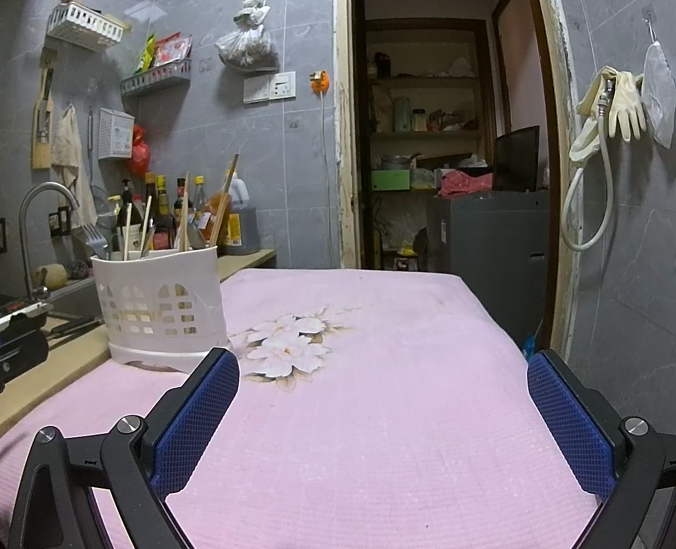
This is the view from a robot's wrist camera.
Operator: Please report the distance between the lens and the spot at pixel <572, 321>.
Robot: Maybe 37.9 inches.
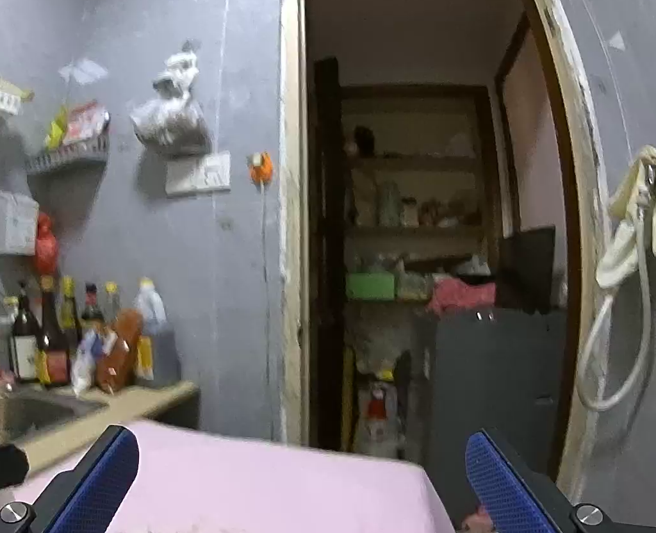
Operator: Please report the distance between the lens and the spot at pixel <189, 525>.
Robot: Maybe 12.4 inches.
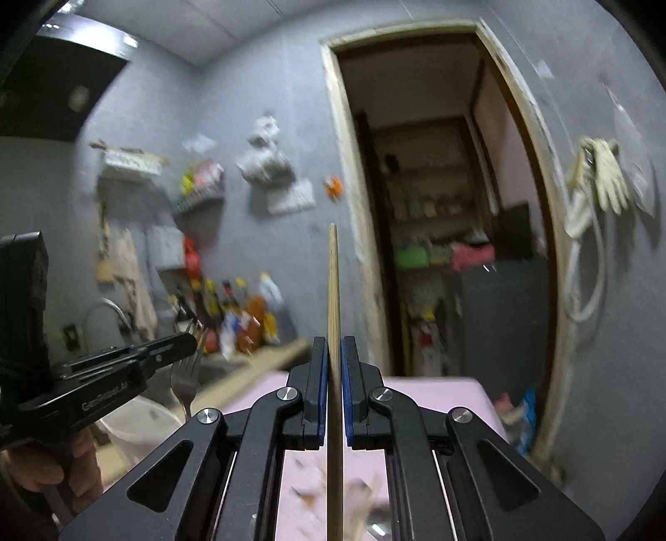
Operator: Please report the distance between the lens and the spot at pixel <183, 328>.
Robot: Maybe 31.8 inches.
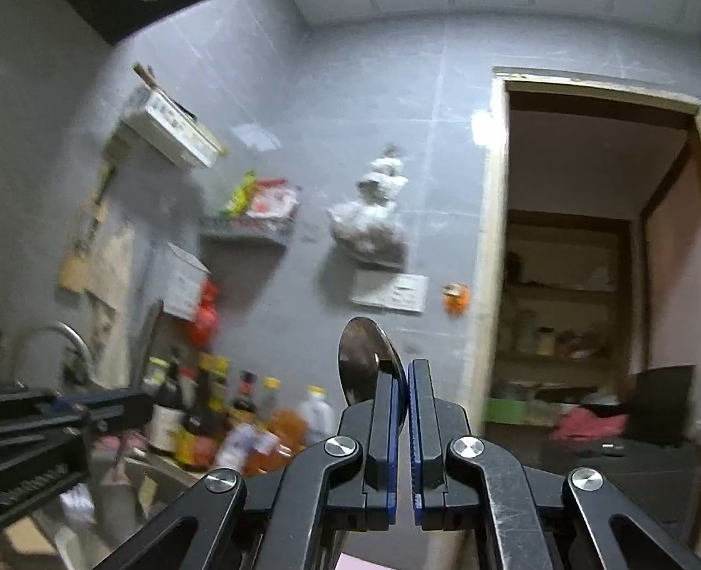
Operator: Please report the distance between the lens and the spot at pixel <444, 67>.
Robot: Maybe 40.9 inches.
